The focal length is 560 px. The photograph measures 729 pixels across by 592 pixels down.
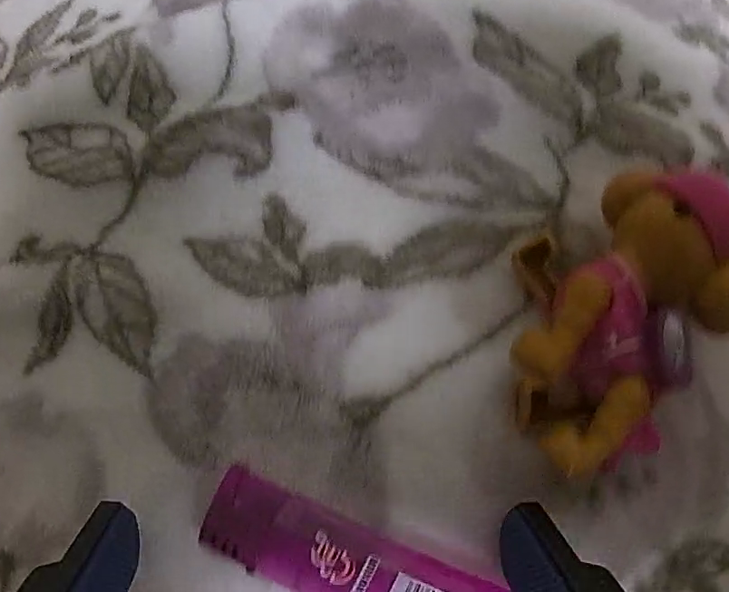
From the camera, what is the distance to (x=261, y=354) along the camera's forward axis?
5.12 inches

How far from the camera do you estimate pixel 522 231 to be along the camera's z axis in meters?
0.14

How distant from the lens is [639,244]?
0.384 feet

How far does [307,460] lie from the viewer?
0.397ft

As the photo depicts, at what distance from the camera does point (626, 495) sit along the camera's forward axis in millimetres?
118

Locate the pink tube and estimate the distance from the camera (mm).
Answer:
[363,571], 103 mm

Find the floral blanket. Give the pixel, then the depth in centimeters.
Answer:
(228, 193), 14.7 centimeters

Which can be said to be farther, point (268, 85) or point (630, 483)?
point (268, 85)

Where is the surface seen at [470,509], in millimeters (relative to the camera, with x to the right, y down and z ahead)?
(24, 47, 117)

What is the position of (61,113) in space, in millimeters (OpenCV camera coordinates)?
(-98, -64, 159)

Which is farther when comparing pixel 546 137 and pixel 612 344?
pixel 546 137

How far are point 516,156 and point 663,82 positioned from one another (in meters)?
0.07

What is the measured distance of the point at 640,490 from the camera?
11.9cm

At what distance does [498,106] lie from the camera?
0.519ft

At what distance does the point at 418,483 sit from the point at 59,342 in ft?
0.32

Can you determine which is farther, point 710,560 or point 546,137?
point 546,137

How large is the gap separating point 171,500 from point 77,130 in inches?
4.68

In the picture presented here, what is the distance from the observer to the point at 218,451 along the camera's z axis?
0.398ft

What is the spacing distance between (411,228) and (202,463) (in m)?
0.08
